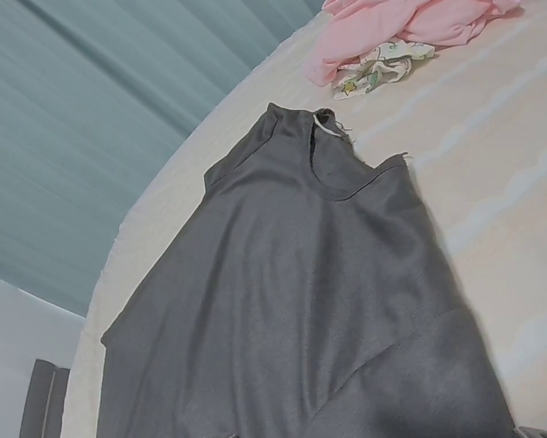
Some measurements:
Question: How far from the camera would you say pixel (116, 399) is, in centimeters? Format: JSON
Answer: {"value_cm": 41.6}

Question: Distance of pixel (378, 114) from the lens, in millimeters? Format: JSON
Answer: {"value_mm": 299}

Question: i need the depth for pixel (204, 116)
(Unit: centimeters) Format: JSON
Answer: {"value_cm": 164.9}

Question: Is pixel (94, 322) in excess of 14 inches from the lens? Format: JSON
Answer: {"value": true}

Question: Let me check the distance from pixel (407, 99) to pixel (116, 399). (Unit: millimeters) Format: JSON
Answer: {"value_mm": 572}

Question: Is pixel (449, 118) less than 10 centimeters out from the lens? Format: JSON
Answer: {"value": false}

